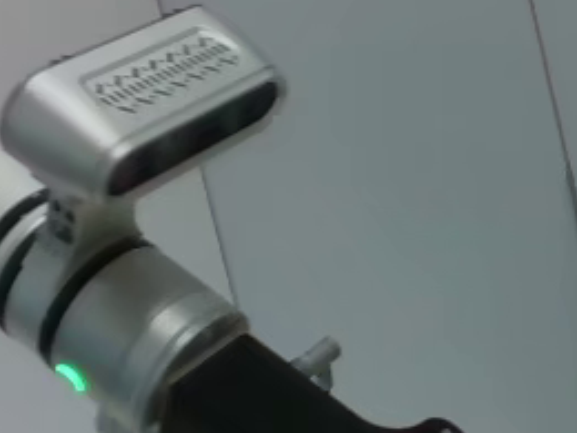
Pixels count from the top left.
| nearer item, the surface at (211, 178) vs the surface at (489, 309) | the surface at (489, 309) |
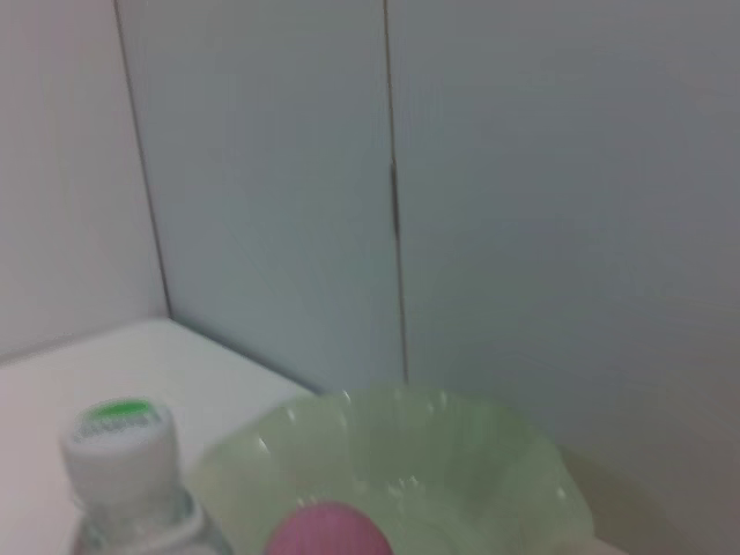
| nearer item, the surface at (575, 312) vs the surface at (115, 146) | the surface at (575, 312) |
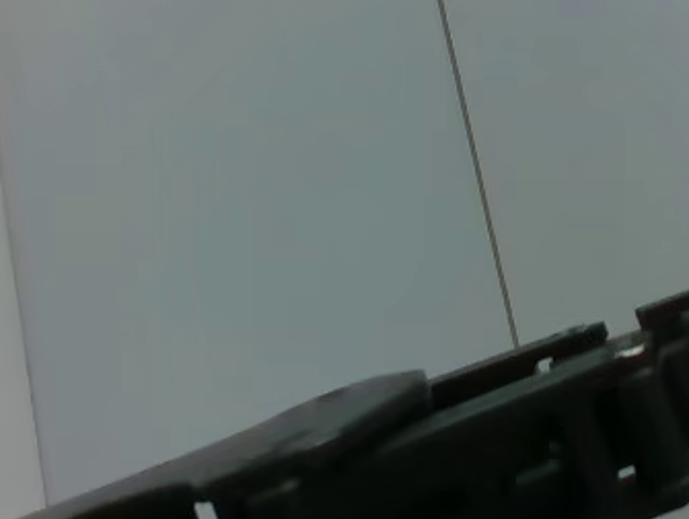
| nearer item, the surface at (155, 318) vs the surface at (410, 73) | the surface at (410, 73) |
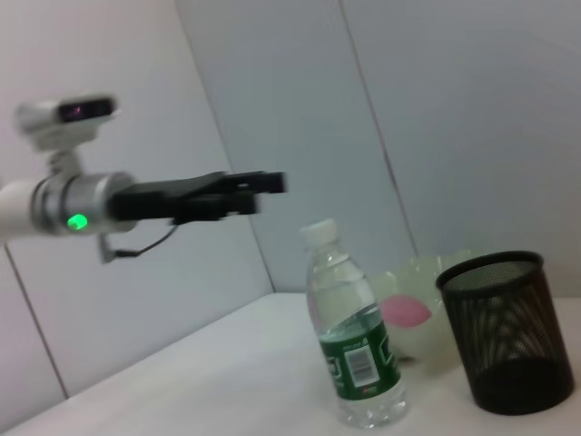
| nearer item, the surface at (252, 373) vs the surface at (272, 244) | the surface at (252, 373) |
